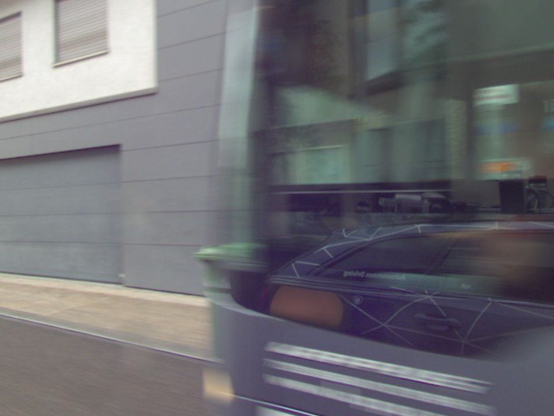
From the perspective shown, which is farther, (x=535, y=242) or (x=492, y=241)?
(x=492, y=241)

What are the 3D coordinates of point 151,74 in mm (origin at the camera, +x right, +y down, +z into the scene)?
(-2012, -2077, 8969)

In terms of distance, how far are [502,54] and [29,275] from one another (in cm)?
1039

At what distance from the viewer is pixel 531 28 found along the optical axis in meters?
1.75

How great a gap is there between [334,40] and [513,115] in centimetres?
67

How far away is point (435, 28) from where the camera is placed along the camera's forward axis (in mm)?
1918

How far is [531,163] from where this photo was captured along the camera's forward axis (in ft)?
7.04

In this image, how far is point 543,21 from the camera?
1.74 m

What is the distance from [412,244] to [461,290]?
852mm

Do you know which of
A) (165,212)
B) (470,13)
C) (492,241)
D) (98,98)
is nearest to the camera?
(470,13)

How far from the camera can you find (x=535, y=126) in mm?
2043

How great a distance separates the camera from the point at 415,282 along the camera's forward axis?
6451 millimetres

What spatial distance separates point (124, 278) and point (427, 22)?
7986 mm

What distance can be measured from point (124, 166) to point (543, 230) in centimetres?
803

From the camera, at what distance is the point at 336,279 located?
7701 millimetres

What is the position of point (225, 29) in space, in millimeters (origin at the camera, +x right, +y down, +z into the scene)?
(-199, -663, 2177)

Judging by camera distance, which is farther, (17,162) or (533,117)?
(17,162)

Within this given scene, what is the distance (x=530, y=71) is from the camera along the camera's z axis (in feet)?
6.08

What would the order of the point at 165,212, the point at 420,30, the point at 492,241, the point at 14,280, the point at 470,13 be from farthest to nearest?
the point at 14,280
the point at 165,212
the point at 492,241
the point at 420,30
the point at 470,13

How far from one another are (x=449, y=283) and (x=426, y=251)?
65cm

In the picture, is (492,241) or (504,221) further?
(492,241)

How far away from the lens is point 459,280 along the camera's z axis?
6.78m

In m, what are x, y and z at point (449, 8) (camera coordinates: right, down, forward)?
(0.52, -0.60, 1.86)
